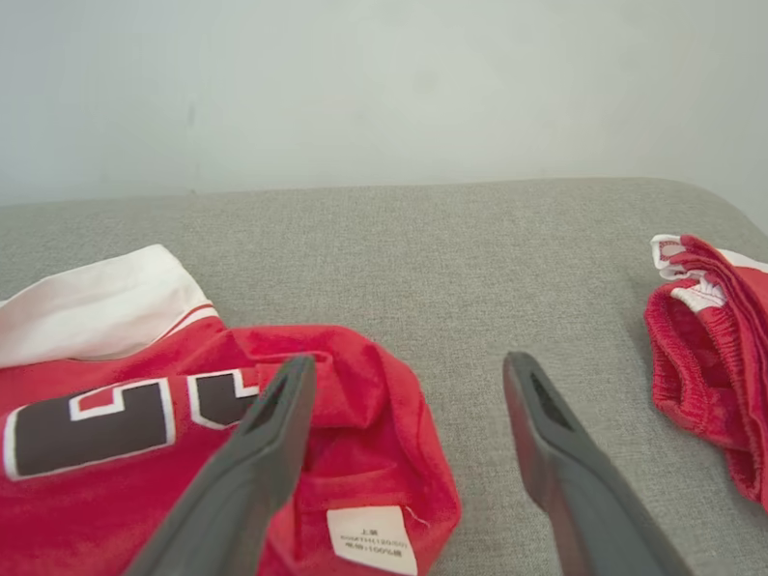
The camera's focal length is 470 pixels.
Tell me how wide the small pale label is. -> 2.5 cm
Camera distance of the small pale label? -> 15.6 cm
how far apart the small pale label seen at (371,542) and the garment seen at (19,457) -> 10.5 cm
